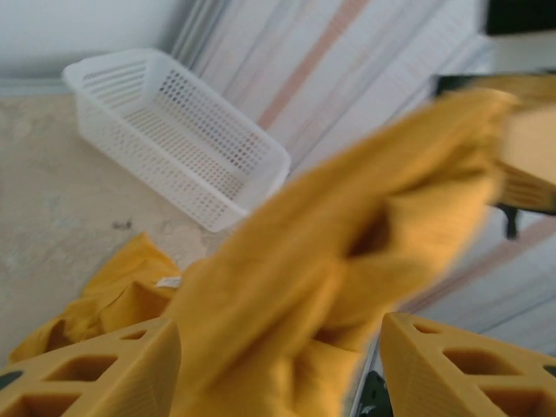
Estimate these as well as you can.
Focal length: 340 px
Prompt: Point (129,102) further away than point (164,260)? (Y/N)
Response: Y

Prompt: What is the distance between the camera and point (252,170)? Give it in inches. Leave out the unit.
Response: 28.5

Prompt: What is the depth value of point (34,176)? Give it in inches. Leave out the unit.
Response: 17.7

